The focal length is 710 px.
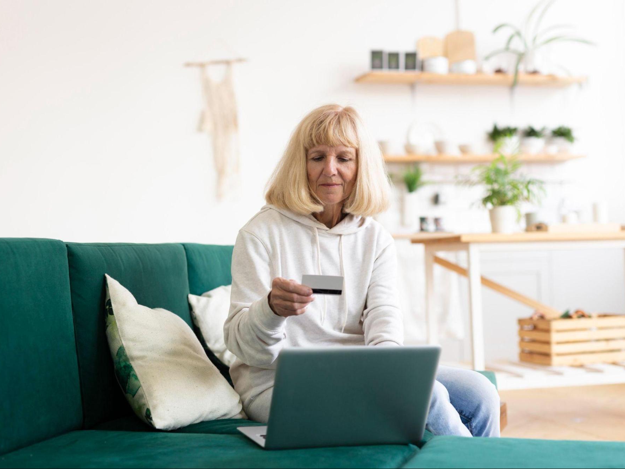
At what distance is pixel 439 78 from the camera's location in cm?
451

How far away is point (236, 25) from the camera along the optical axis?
14.9ft

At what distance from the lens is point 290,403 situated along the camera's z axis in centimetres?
122

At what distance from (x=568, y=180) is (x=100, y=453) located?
4241mm

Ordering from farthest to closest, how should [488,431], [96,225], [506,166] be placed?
1. [96,225]
2. [506,166]
3. [488,431]

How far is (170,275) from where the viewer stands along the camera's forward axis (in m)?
2.04

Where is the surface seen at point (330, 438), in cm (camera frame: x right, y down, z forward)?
(3, 37, 130)

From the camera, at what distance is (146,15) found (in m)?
4.43

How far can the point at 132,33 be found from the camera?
441 cm

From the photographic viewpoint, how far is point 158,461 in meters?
1.21

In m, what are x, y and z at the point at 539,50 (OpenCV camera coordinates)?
(1.55, -1.25, 4.83)

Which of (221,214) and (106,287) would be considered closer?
(106,287)

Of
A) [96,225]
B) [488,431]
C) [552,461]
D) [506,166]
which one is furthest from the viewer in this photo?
[96,225]

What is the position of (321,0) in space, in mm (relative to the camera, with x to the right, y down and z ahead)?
(62, -1511, 4609)

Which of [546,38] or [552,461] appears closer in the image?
[552,461]

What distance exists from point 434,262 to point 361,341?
1.93m

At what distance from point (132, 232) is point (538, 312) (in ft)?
7.89

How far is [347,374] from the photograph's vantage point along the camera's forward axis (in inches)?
48.1

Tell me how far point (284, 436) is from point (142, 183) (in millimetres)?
3342

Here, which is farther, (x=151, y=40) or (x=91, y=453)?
(x=151, y=40)

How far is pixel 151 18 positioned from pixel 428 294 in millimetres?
2454

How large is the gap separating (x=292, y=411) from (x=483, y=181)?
2.44 m

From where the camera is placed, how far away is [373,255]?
180cm
